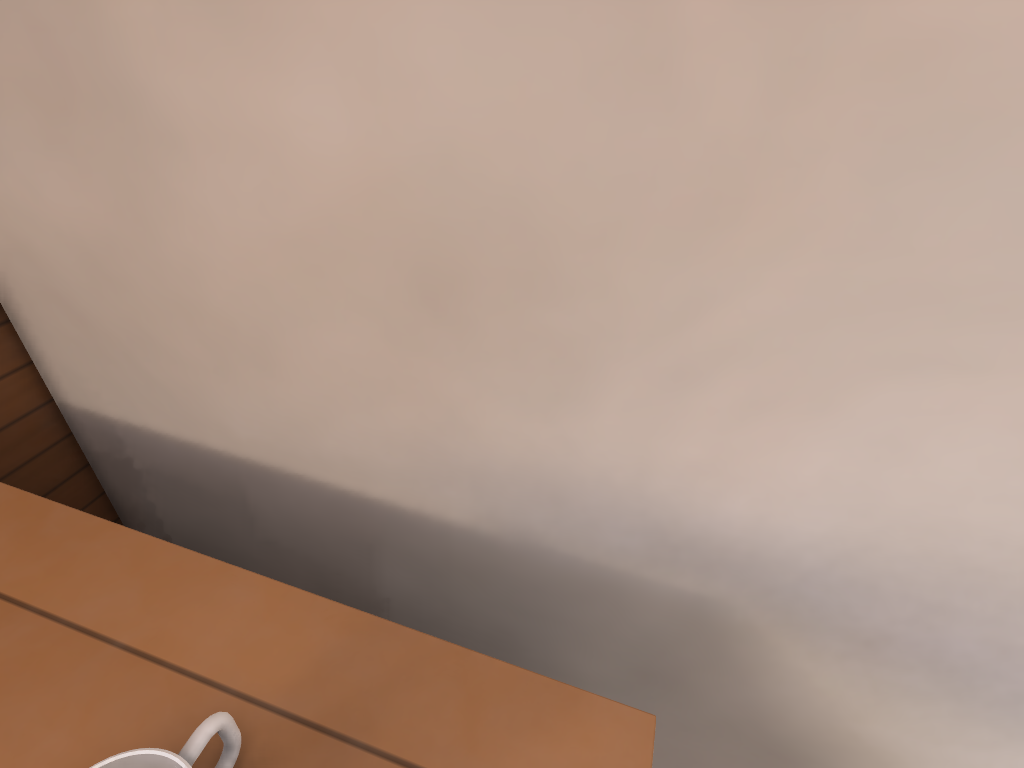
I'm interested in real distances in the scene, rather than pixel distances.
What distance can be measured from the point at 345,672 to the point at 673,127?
49.7cm

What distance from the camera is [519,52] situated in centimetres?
37.6

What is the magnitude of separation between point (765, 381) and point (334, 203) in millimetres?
412

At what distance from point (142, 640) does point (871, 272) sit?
65.5 centimetres

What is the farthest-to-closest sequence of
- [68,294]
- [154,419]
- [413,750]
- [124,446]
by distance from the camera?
[124,446]
[154,419]
[68,294]
[413,750]

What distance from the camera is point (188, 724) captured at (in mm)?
413

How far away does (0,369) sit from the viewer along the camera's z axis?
2.474 ft

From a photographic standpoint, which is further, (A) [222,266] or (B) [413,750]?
(A) [222,266]

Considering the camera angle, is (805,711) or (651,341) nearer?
(651,341)

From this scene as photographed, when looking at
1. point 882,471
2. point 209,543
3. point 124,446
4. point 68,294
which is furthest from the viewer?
point 209,543

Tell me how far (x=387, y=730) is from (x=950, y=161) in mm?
560

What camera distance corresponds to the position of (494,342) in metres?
0.519

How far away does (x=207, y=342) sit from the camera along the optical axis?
2.127 feet

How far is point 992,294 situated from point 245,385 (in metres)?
0.733

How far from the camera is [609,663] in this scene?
0.764 m

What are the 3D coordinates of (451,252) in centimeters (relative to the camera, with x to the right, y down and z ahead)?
(-5.4, -11.8, 47.9)

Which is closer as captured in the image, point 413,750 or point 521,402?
point 413,750

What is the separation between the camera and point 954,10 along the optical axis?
0.981 feet

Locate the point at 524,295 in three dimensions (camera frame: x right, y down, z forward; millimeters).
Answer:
(11, -79, 481)

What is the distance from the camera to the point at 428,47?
1.287ft

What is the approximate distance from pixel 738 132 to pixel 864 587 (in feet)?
1.531

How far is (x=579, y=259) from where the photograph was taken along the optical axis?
446mm

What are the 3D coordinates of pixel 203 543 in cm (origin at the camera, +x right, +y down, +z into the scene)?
(-54.7, 28.3, 95.0)
